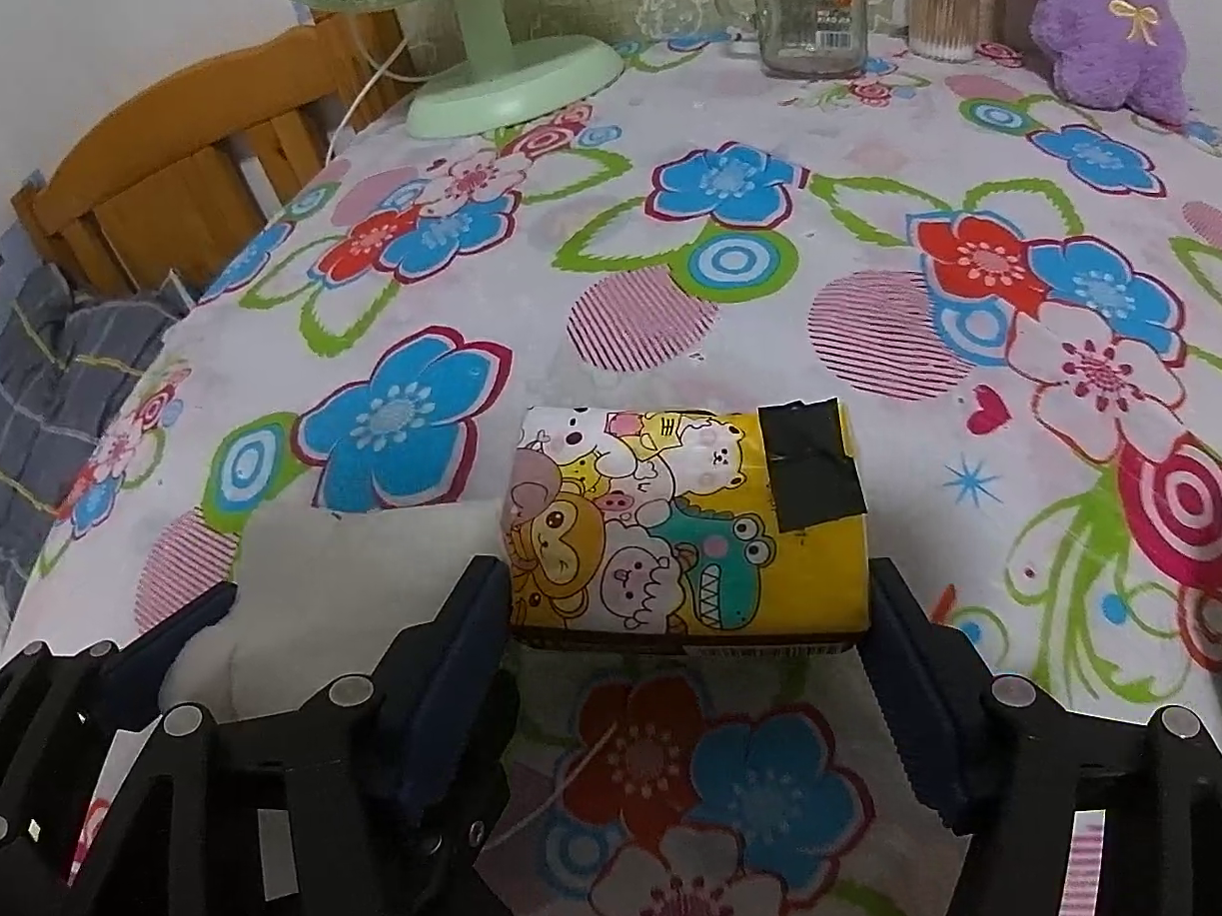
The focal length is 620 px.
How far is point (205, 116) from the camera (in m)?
0.494
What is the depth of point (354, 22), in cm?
42.2
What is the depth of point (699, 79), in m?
0.378
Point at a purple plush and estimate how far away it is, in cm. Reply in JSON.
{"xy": [1105, 26], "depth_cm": 27.8}
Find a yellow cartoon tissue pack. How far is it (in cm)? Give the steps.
Position in the image: (649, 530)
Opposite edges: (504, 532), (864, 525)
Size in pixels = √((864 − 504)² + (532 − 525)²) = 360 px
Real size ≈ 7.0 cm
Depth = focal length × real size ÷ size in pixels = 620 × 7.0 ÷ 360 = 12.1 cm
